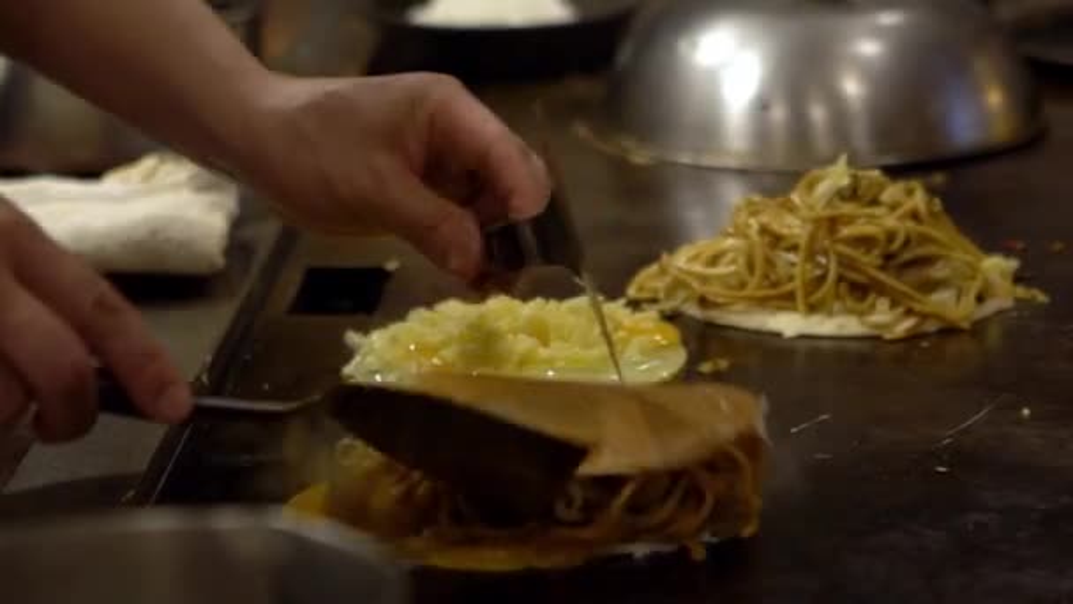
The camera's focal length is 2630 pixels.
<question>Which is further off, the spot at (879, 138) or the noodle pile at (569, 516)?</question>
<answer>the spot at (879, 138)</answer>
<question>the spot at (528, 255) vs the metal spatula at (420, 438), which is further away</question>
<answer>the spot at (528, 255)</answer>
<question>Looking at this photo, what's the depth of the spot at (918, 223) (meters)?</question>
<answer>about 1.40 meters</answer>
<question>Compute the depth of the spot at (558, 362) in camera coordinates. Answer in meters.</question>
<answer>about 1.29 meters</answer>
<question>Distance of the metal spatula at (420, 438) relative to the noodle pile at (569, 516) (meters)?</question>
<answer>about 0.07 meters</answer>
